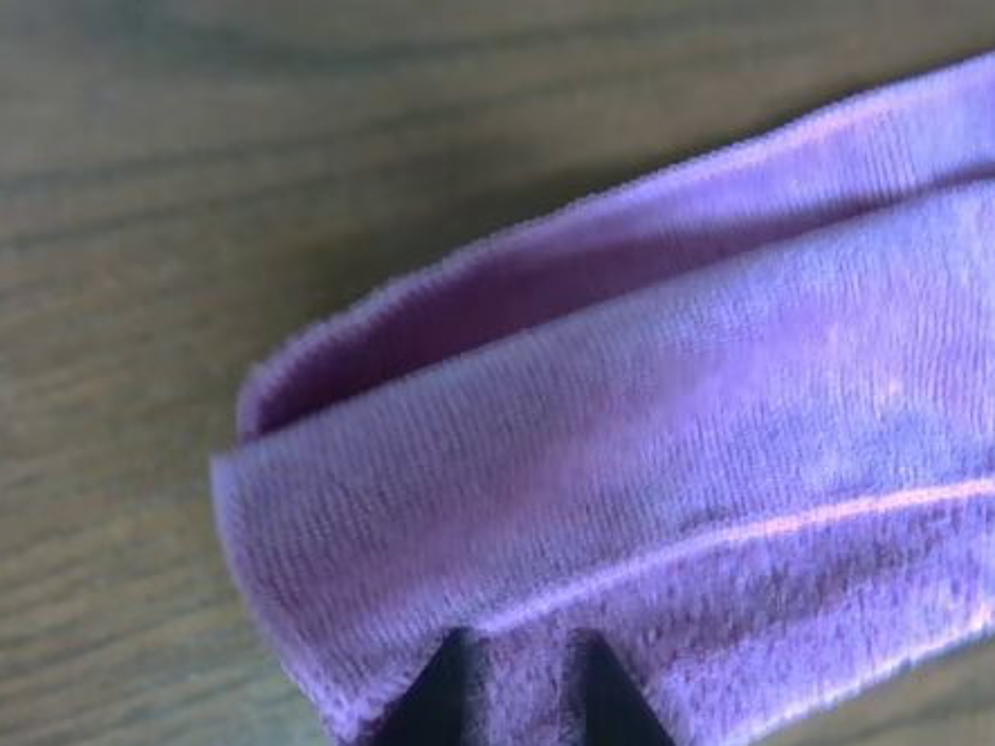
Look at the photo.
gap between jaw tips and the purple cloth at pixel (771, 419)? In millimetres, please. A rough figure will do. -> 90 mm away.
